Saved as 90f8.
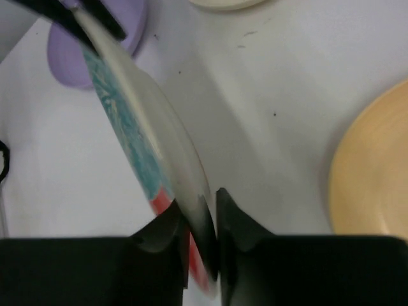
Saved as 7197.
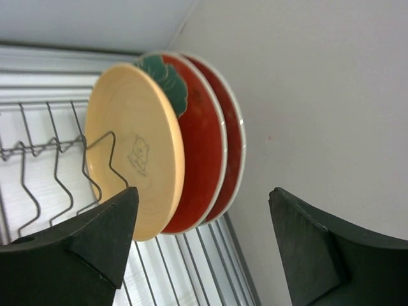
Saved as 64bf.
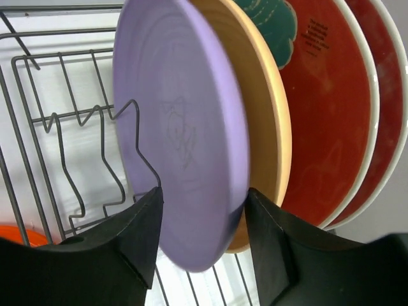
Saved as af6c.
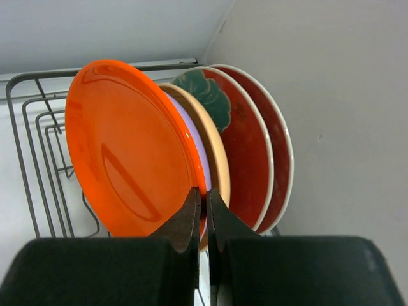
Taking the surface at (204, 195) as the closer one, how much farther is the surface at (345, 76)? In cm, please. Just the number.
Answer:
18.1
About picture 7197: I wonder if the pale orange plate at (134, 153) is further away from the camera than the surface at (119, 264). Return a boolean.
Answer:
True
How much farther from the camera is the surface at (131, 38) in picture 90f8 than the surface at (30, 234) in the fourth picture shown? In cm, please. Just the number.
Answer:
4.7
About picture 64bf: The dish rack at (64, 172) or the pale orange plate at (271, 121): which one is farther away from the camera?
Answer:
dish rack
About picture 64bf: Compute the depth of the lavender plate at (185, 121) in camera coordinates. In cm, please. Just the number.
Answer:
16.4
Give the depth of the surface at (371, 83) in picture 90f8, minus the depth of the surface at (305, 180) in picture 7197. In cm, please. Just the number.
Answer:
-14.7
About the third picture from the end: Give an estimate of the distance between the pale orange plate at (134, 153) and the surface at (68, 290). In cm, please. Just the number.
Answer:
21.5
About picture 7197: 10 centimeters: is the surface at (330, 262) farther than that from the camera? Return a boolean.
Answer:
False
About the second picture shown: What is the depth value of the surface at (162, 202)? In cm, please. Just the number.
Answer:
24.5
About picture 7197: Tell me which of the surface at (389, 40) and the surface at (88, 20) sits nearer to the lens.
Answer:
surface at (389, 40)
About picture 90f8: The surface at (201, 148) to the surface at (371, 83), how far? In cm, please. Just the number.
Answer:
17.1
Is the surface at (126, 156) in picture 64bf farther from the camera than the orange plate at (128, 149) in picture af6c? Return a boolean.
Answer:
True
